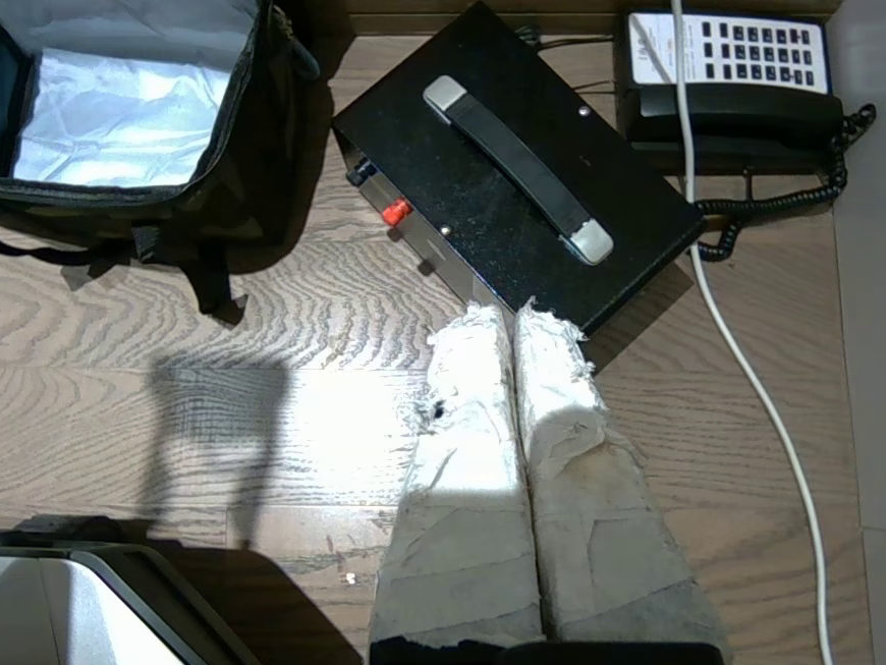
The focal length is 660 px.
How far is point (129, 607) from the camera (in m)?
0.359
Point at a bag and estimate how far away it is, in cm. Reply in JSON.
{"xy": [94, 115], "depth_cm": 69.6}
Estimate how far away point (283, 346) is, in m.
0.662
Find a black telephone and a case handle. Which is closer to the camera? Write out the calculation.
Black telephone: pixel (763, 105), depth ≈ 61.5 cm
Case handle: pixel (455, 105), depth ≈ 53.1 cm
Compare the depths: 53.1 < 61.5
Answer: case handle
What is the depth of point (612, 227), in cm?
52.0
